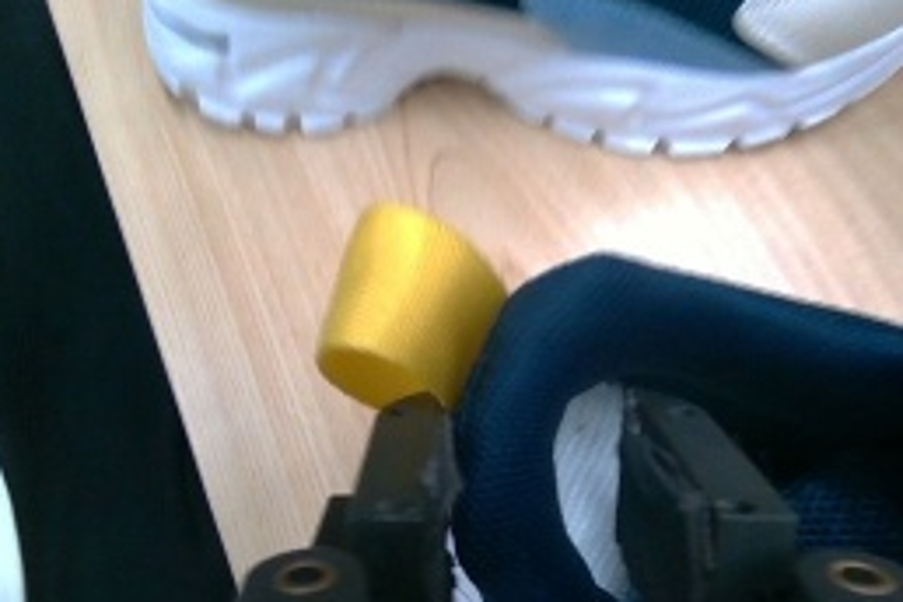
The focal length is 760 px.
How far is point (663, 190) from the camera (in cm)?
21.0
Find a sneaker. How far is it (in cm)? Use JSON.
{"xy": [680, 71], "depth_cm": 19.0}
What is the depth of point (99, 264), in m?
0.322
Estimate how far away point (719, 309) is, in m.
0.122
